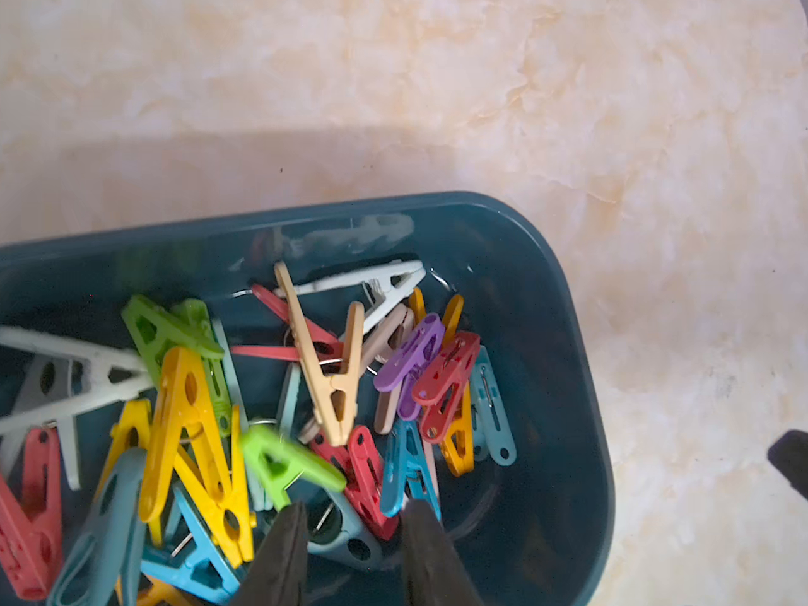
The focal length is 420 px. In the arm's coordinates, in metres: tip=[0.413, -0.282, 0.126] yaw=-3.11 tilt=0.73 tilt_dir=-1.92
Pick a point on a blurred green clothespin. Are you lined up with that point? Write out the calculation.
Blurred green clothespin: at (286, 465)
Going straight down, the gripper lands at: (281, 465)
Gap right in the image ~ 0.002 m
Gap up in the image ~ 0.000 m
Image right, in the arm's axes = (cos(yaw), sin(yaw)) = (cos(-3.11), sin(-3.11)) = (-1.000, -0.032)
Image up, in the arm's axes = (-sin(yaw), cos(yaw)) = (0.032, -1.000)
Move = gap right * image right + gap up * image up = 0.002 * (-1.000, -0.032) + 0.000 * (0.032, -1.000) = (-0.002, 0.000) m
Goal = tip + move = (0.413, -0.282) + (-0.002, 0.000) = (0.411, -0.282) m
Distance to move = sqrt((-0.002)**2 + 0.000**2) = 0.002 m
Lined up (within 0.02 m)? 0.002 < 0.02, so yes
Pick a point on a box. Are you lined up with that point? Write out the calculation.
Box: at (544, 386)
Going straight down, the gripper lands at: (281, 465)
Gap right in the image ~ 0.126 m
Gap up in the image ~ 0.030 m
Image right, in the arm's axes = (cos(yaw), sin(yaw)) = (cos(-3.11), sin(-3.11)) = (-1.000, -0.032)
Image up, in the arm's axes = (-sin(yaw), cos(yaw)) = (0.032, -1.000)
Move = gap right * image right + gap up * image up = 0.126 * (-1.000, -0.032) + 0.030 * (0.032, -1.000) = (-0.125, -0.034) m
Goal = tip + move = (0.413, -0.282) + (-0.125, -0.034) = (0.288, -0.316) m
Distance to move = sqrt((-0.125)**2 + (-0.034)**2) = 0.130 m
Lined up (within 0.02 m)? 0.130 >= 0.02, so no
